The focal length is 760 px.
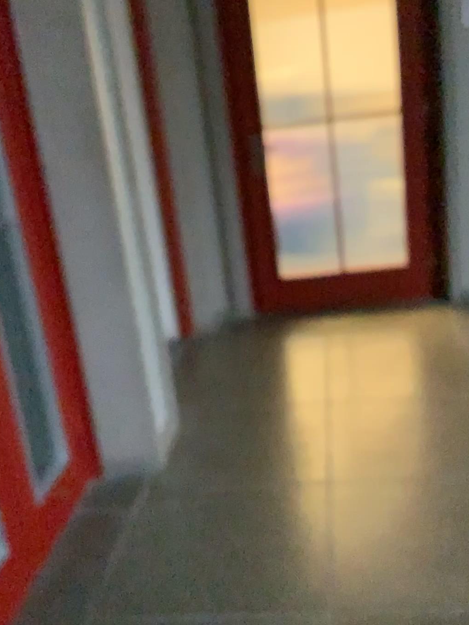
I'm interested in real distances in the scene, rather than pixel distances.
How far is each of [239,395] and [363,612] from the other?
1.56 meters

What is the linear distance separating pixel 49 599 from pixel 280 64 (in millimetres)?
3097

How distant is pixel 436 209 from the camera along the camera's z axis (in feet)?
14.3

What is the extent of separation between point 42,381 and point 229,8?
252cm

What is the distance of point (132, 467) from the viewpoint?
115 inches

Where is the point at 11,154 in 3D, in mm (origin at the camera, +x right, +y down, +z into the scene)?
(-719, -512, 2437)

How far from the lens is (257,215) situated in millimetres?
4487

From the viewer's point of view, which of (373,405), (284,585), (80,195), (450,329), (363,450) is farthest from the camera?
(450,329)

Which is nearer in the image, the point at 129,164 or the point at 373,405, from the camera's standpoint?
the point at 129,164

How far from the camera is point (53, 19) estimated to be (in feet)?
8.05

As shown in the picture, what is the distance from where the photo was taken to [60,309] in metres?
2.70

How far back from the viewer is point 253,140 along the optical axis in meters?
4.36

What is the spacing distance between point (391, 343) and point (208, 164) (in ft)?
4.87

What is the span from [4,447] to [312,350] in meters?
2.07

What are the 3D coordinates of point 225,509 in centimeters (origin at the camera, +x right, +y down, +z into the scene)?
(-3, 68, 261)

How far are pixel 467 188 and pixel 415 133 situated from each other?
426 millimetres

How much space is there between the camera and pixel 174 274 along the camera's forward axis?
4.31 metres

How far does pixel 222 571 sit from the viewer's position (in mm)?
2282

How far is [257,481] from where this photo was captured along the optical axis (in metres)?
2.76

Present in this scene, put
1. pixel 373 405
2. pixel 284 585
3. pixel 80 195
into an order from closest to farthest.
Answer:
pixel 284 585 → pixel 80 195 → pixel 373 405

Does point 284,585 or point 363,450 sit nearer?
point 284,585

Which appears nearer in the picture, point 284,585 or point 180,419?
point 284,585

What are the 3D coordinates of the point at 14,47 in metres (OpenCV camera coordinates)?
(-0.71, -0.86, 2.45)
